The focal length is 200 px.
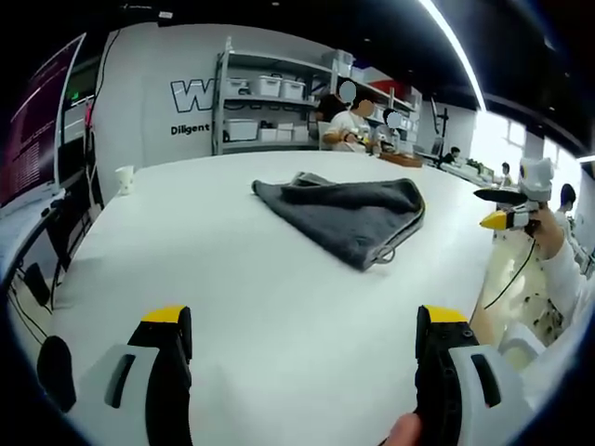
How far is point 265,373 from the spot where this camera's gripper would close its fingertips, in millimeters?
77

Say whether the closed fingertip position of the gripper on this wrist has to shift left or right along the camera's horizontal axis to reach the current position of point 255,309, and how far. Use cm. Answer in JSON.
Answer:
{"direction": "left", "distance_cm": 4.5}

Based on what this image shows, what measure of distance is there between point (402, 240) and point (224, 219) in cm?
33.0

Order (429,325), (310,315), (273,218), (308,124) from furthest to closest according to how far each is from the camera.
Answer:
(308,124) > (273,218) > (310,315) > (429,325)

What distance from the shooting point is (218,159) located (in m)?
0.90

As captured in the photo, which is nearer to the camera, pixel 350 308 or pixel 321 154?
pixel 350 308

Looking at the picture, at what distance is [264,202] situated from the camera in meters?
0.44

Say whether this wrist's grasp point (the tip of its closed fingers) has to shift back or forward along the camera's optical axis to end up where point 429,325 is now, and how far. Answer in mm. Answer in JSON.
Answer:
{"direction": "back", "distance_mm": 46}

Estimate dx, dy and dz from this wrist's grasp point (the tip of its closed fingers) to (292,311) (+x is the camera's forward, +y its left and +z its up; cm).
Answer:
(6.4, 0.7, -4.1)

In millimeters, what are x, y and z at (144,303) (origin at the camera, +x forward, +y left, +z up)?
(157, 179, -92)

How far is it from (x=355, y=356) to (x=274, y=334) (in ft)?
0.25

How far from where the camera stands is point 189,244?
10.60 inches

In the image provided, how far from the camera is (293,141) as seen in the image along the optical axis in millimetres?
2603

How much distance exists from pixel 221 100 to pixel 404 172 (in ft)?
6.05

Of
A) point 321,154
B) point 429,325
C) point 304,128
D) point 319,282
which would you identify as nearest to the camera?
point 429,325

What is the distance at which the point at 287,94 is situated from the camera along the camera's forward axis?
2025mm

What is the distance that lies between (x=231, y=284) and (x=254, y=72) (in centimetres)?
299.7

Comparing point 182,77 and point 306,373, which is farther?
point 182,77

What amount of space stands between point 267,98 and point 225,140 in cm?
71.9

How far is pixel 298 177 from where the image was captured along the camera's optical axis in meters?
0.49

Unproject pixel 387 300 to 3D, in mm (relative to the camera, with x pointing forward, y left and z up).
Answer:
(205, -102, -92)

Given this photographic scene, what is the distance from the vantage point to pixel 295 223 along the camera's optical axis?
34.7cm

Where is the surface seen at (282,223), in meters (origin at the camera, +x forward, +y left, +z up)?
(0.355, 0.035, -0.001)

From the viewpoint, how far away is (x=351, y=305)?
200 mm

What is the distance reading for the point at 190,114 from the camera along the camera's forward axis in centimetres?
197.7

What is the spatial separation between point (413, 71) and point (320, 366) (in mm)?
5343
